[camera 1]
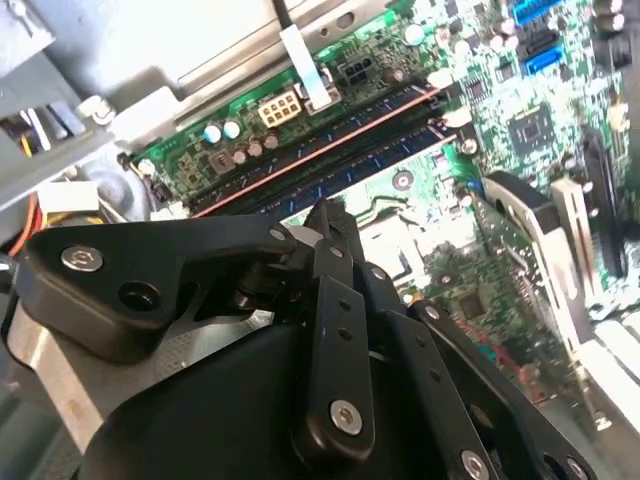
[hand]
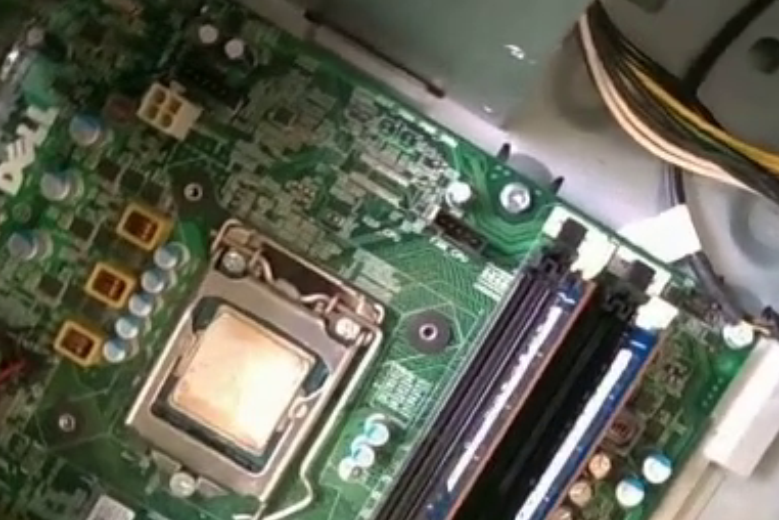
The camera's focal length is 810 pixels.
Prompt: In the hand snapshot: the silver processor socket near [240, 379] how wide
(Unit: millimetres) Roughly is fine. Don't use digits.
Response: Forty-nine millimetres

